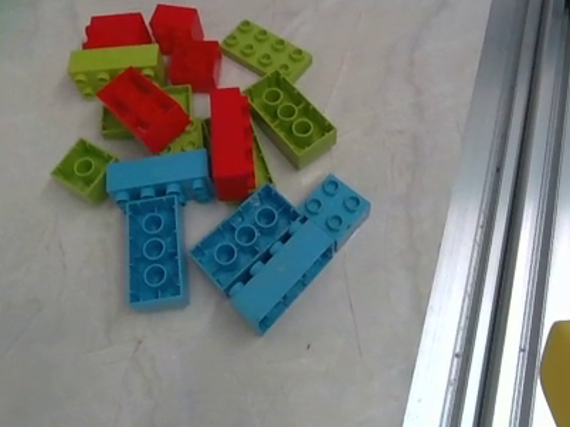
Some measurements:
the on-screen vertical direction for getting the long blue brick at <263, 297> to the lime brick at <263, 51> is up
For the lime brick at <263, 51> versus the blue lego at <335, 207> in the camera frame, the vertical direction is up.
